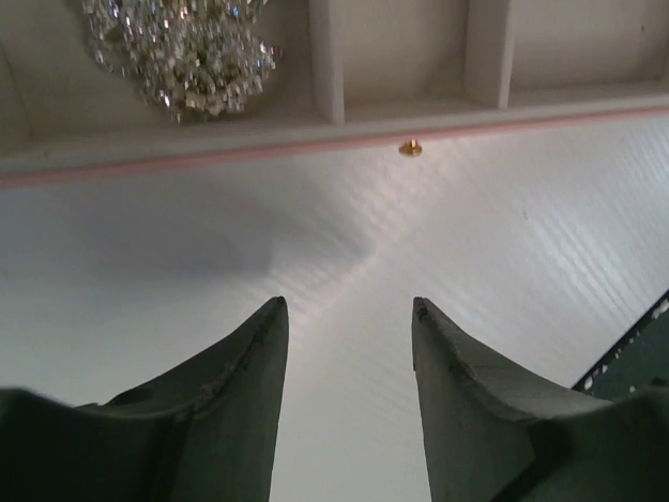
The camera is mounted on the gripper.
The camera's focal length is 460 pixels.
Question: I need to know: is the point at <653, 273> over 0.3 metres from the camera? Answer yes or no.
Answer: No.

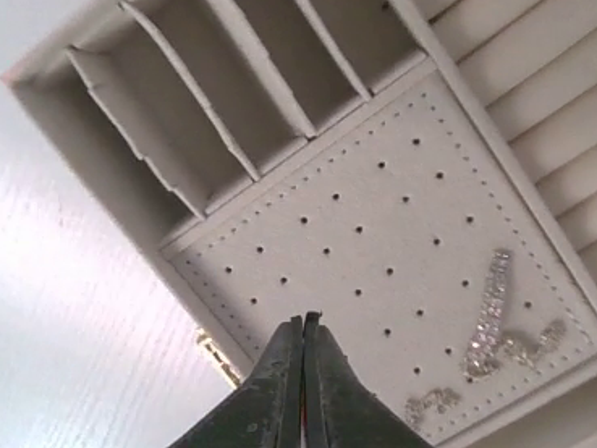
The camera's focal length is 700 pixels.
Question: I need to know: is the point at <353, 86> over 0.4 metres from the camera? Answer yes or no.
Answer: No.

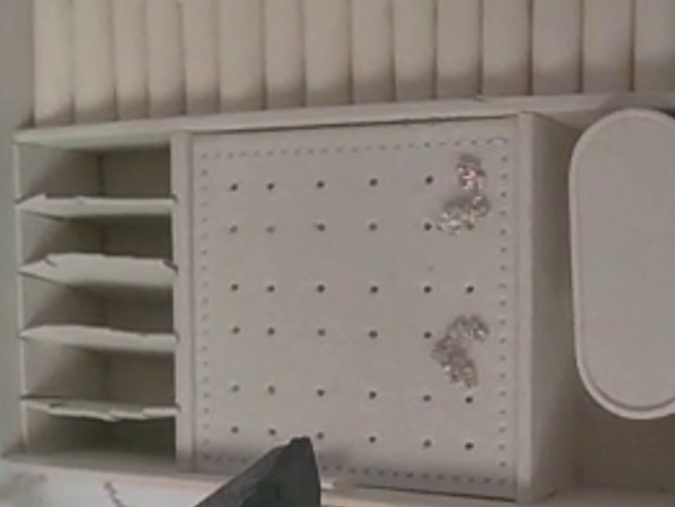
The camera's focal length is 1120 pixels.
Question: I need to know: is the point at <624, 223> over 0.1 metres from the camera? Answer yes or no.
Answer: Yes.

